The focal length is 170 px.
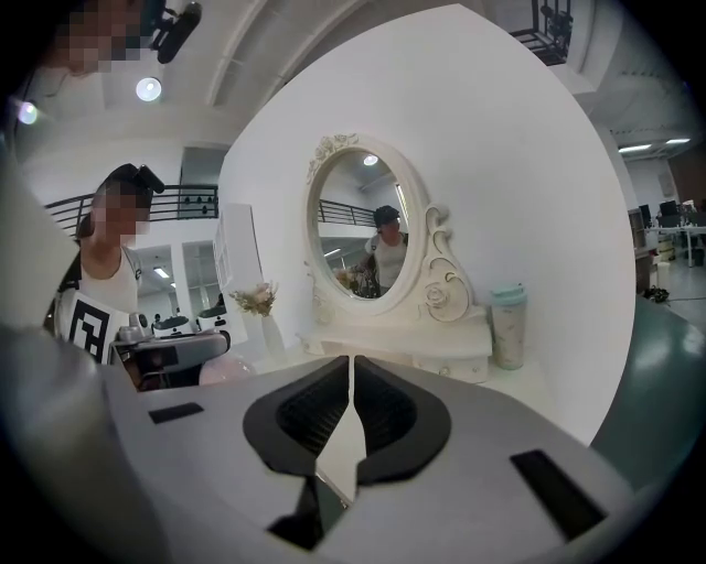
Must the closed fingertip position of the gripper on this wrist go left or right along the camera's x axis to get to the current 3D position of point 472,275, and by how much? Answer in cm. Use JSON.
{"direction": "right", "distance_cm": 30.2}

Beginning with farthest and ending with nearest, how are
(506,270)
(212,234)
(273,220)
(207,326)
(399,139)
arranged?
1. (212,234)
2. (207,326)
3. (273,220)
4. (399,139)
5. (506,270)

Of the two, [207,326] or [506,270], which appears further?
[207,326]

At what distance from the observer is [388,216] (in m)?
0.503

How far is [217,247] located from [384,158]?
6.247 ft

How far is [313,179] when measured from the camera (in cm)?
63.9

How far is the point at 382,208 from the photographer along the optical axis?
1.685ft

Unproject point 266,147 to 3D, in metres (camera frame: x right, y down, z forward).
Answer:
(-0.681, -1.021, 1.006)

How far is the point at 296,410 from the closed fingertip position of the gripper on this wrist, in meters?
0.052

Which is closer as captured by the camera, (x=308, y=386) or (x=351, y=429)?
(x=308, y=386)

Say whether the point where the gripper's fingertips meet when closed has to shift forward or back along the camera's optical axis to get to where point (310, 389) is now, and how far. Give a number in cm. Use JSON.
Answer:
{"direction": "back", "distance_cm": 4.0}

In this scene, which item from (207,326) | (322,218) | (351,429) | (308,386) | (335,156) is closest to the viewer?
(308,386)

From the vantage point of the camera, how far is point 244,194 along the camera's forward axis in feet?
4.733

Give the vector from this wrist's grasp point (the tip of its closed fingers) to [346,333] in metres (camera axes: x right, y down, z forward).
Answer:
(-0.020, 0.149, 0.490)

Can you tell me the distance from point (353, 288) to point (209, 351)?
1.816 feet

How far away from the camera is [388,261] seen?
20.96 inches

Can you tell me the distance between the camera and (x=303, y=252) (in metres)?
0.810

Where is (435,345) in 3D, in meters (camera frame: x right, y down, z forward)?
(0.187, 0.156, 0.350)

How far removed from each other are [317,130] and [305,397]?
94.3cm

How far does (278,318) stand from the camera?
1.208 meters

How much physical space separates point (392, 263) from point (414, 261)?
9.6 centimetres

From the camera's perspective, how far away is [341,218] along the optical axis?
64.1cm

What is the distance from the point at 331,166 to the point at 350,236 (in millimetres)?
304

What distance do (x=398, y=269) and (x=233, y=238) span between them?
4.418 feet

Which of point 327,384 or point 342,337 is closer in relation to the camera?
point 327,384

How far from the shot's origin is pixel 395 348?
39.7 centimetres

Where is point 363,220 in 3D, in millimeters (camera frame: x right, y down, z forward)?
(33, -206, 576)
